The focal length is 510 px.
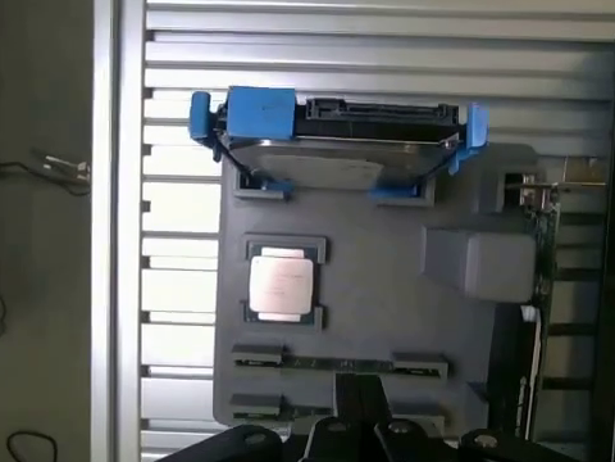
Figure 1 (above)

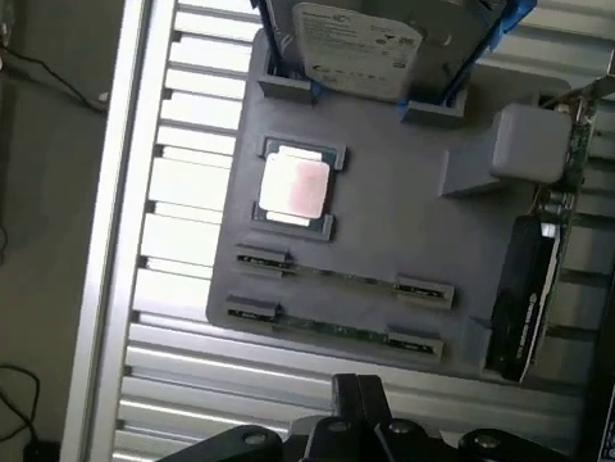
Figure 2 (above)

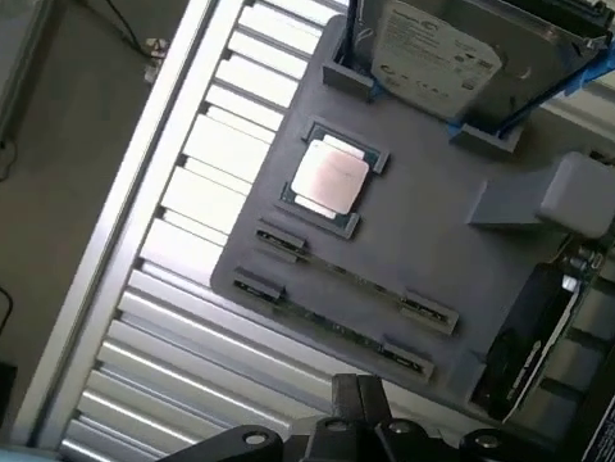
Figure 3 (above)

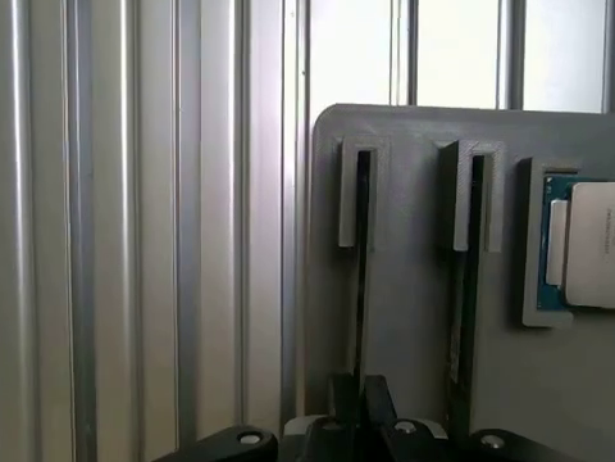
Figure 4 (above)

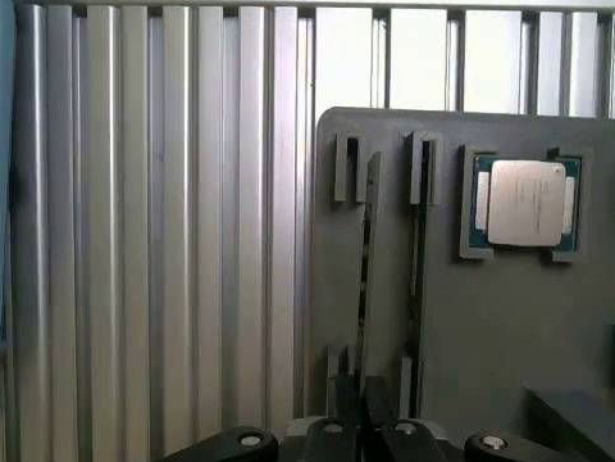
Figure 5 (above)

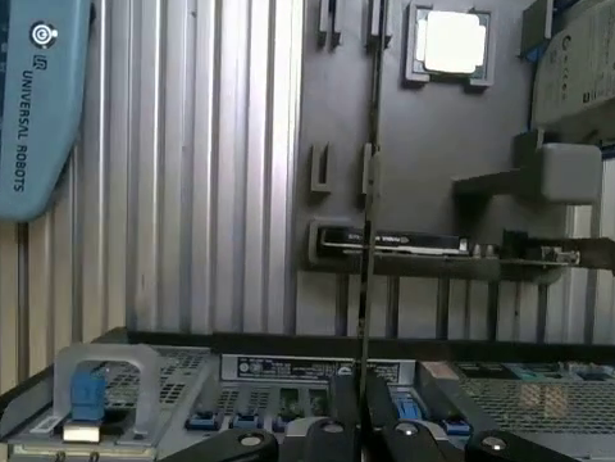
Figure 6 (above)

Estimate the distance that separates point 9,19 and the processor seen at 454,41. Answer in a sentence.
I'd say 30.0 cm.
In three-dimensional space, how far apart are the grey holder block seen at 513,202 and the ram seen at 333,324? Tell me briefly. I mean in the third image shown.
Estimated: 14.3 cm.
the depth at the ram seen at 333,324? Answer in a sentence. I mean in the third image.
Its depth is about 34.3 cm.
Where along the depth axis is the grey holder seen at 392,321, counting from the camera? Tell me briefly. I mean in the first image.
Looks like 34.8 cm.
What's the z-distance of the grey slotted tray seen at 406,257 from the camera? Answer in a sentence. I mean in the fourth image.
It's roughly 17.8 cm from the lens.
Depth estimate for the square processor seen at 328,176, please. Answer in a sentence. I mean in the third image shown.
The square processor seen at 328,176 sits about 32.9 cm away.
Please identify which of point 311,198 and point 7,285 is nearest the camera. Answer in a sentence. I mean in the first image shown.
Point 311,198 sits closer.
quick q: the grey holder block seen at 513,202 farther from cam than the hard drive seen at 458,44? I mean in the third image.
Yes
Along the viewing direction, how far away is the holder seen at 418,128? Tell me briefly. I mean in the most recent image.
37.6 cm or so.
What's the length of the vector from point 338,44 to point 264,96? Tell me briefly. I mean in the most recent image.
Roughly 6.6 cm.
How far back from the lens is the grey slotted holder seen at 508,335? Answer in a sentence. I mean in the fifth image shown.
That's 26.1 cm.
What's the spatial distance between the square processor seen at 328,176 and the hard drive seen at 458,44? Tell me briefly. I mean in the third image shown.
About 12.3 cm apart.
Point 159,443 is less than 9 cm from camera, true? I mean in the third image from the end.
No
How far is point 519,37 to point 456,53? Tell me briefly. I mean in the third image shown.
Approximately 3.8 cm.
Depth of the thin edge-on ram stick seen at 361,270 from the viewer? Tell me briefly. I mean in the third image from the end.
Somewhere near 16.6 cm.
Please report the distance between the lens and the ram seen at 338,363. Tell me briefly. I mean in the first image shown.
Estimated at 34.9 cm.
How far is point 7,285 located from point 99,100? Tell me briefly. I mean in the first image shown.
About 108.0 cm.
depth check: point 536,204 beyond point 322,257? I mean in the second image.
No
